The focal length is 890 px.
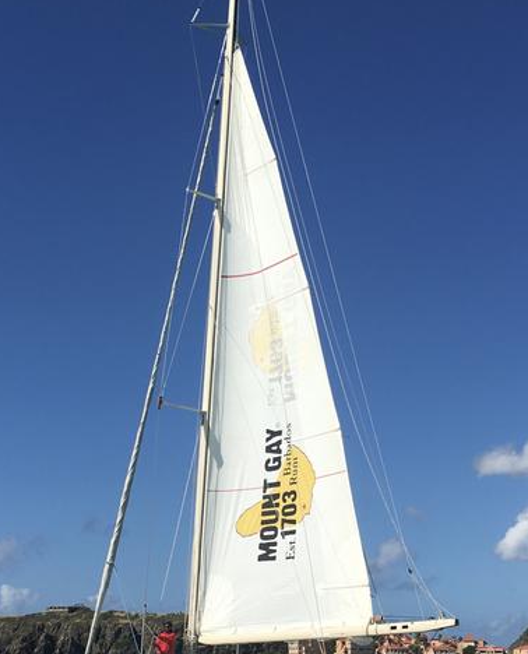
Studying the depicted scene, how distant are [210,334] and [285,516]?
5.95 m

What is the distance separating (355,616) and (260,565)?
300cm

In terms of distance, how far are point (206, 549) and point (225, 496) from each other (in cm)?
163

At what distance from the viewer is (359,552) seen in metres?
23.6

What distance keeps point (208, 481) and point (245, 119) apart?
11.3 metres

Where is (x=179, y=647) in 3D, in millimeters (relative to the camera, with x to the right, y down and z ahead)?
(-2781, 10549, 28742)

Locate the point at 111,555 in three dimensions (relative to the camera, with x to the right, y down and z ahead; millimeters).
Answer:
(-4893, 7312, 27919)

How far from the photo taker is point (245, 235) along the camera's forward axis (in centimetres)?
2752

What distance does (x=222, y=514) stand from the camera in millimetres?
25600

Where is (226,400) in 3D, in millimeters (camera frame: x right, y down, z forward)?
(-1124, 2207, 26547)

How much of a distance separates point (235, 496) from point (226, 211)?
28.9ft

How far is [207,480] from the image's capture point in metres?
25.9

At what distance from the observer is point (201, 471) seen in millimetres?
25964

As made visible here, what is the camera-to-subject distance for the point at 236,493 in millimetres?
25642

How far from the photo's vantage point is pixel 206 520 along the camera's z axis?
25603mm

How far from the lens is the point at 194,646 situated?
25.2 metres

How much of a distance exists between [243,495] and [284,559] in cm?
226

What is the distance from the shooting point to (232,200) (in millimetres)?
27917
